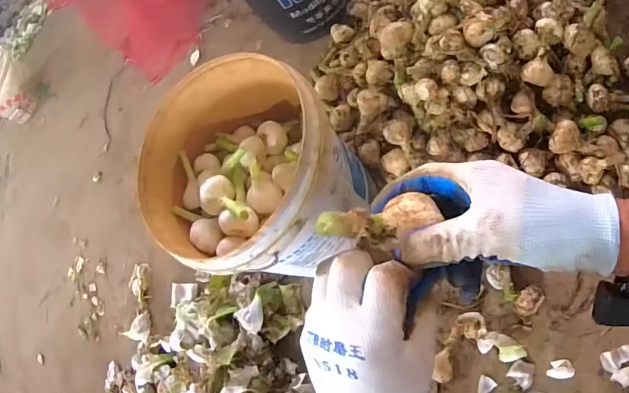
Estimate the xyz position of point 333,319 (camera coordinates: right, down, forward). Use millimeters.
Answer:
(9, 76, 277)

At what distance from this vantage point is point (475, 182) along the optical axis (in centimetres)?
29.1

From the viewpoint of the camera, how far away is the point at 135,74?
4.749 feet

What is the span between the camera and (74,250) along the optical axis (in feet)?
4.54

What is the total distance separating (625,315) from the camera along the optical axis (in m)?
0.26

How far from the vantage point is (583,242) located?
247mm

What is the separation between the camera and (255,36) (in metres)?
1.25

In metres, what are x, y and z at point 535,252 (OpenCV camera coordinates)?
(0.136, 0.037, 0.258)

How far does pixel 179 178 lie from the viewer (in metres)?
0.79

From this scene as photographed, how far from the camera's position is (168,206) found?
29.21 inches

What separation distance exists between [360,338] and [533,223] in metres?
0.13

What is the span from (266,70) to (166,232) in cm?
31.6

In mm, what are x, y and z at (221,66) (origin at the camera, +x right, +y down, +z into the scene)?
(-163, -207, 723)

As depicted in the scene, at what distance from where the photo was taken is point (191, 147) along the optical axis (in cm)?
78.7
